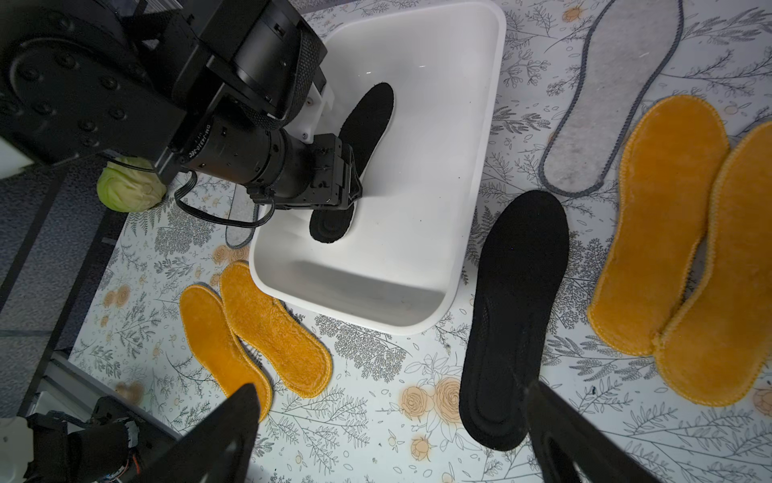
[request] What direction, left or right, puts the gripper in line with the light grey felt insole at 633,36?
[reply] Right.
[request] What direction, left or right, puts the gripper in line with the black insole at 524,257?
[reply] Right.
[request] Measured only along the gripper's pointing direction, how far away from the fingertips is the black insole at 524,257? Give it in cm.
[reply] About 18.2cm.
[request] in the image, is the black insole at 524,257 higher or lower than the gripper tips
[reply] Higher.
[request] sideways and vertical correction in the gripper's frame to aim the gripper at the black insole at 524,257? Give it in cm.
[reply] 13.7cm right, then 4.8cm down.
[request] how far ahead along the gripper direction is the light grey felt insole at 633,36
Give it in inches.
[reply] About 11.9in.
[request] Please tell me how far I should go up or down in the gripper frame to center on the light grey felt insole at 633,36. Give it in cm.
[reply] 14.6cm up.
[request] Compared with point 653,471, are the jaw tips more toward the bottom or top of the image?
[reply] Top.
